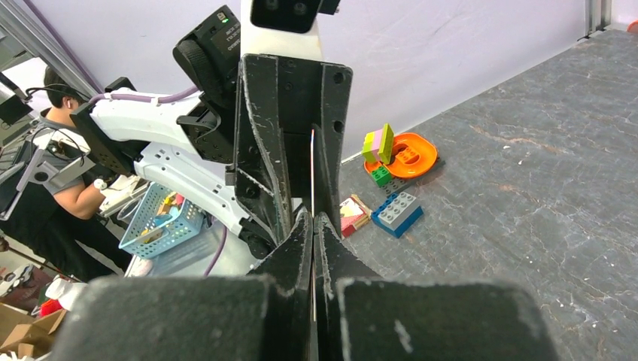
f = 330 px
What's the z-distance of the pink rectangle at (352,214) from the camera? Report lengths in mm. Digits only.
605
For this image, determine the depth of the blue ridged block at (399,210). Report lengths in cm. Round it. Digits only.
53
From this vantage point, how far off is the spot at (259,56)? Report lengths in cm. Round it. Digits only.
20
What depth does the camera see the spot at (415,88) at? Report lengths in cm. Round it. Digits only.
76
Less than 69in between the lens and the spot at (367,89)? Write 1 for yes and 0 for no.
1
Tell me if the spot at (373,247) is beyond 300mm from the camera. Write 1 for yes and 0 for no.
1
